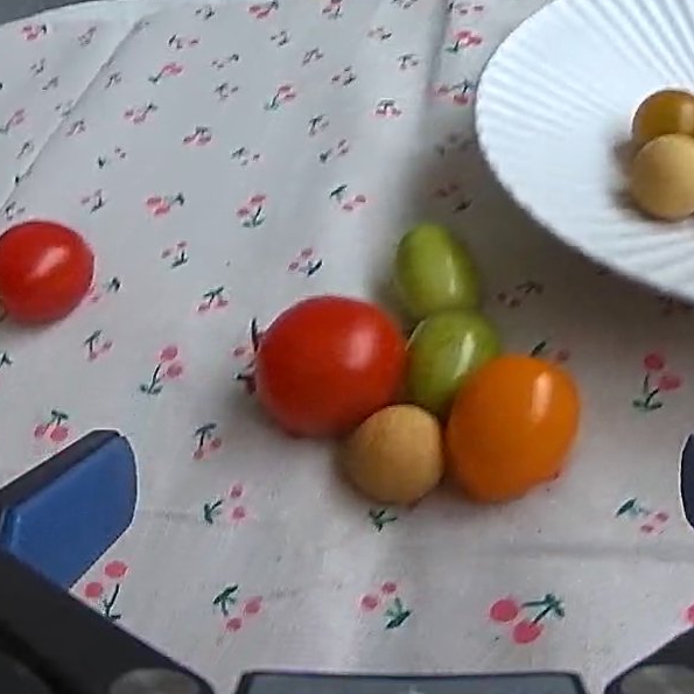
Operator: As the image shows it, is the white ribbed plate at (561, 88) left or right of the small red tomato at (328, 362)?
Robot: right
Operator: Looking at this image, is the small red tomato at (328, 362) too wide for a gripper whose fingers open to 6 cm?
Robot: No.
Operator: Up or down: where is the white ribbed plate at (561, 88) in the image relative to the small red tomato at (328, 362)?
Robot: up
